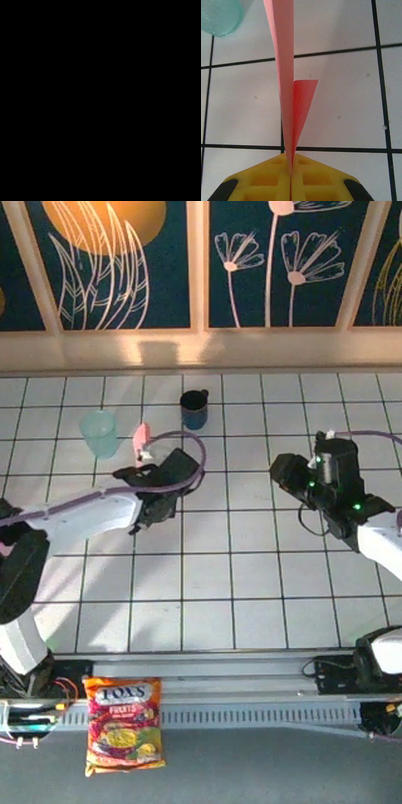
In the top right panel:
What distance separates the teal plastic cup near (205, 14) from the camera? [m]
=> 0.166
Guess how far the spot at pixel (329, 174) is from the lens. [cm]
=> 7.0
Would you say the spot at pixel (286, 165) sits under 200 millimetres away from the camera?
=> Yes
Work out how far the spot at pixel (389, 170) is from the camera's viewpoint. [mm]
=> 150
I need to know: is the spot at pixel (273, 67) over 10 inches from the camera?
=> No
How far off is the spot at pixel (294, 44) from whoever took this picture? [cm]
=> 18.9
